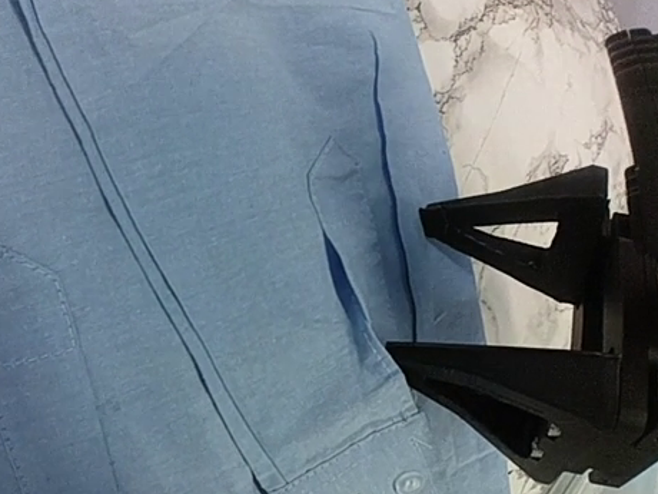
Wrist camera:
Can you see whether pixel <13, 169> or pixel <269, 224> is farther from the camera? Answer in a sentence.
=> Comparing pixel <13, 169> with pixel <269, 224>, the object at greater depth is pixel <269, 224>.
How far is pixel <368, 364> from me, looking through this camera, in cm? Answer in a sentence.
=> The scene depth at pixel <368, 364> is 16.7 cm.
Of pixel <150, 219> and pixel <592, 221>, which is a longer way from the camera? Answer in a sentence.
=> Between pixel <150, 219> and pixel <592, 221>, the more distant from the lens is pixel <592, 221>.
How far back from the lens is pixel <308, 156>, in cm? Answer in a sentence.
=> The depth of pixel <308, 156> is 16.3 cm.
How much distance separates the camera from pixel <302, 89>, in cm? Answer in a sentence.
=> Measured from the camera, pixel <302, 89> is 16.3 cm away.
